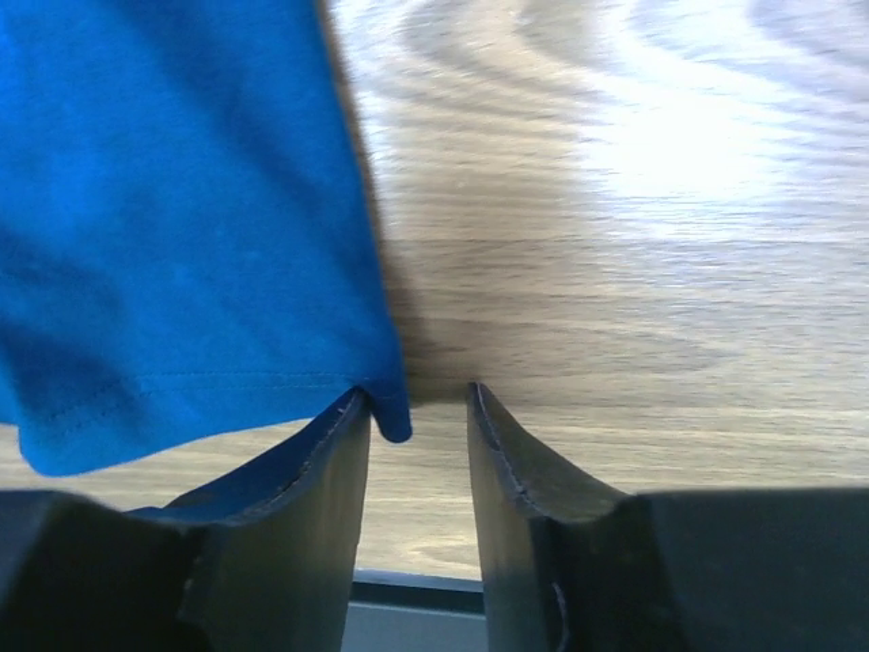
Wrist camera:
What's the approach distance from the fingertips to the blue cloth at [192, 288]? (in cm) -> 1.4 cm
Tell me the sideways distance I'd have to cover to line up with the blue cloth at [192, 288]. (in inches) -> Left 2.2 in
